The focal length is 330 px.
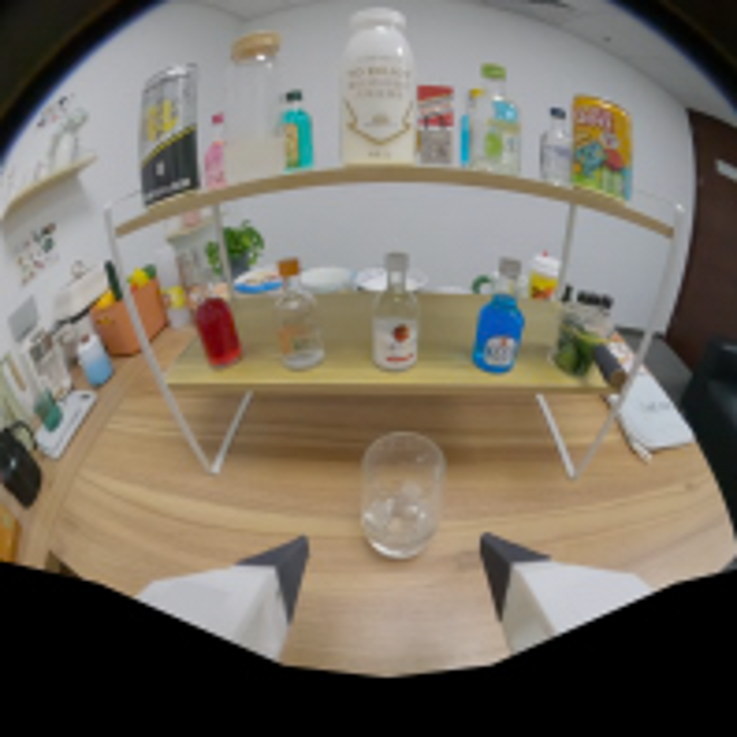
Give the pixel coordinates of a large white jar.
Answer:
[377, 91]

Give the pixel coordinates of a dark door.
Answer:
[723,210]

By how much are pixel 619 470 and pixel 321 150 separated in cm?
204.7

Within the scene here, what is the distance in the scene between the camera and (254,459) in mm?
406

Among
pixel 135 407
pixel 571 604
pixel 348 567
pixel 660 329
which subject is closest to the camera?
pixel 571 604

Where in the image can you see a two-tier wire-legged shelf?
(444, 374)

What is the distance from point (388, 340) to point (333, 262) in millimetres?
1949

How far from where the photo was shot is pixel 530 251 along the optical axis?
1880 millimetres

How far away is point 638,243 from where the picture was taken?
165.7cm

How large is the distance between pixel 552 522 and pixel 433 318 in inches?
11.00

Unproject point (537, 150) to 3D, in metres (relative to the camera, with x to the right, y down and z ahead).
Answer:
(1.012, -1.377, 1.455)

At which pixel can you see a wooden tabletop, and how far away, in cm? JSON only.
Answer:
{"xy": [195, 496], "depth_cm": 35.3}

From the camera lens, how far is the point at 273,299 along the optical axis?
1.424 ft

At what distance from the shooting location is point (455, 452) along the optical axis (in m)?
0.402

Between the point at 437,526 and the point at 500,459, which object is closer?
the point at 437,526

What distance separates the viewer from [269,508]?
34.5cm

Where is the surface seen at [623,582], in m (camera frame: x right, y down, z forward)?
(0.073, 0.061, 0.054)

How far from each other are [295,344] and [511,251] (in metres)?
2.053

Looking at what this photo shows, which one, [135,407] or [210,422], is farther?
[135,407]

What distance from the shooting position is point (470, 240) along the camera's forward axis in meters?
1.898

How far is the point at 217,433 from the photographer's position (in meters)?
0.445
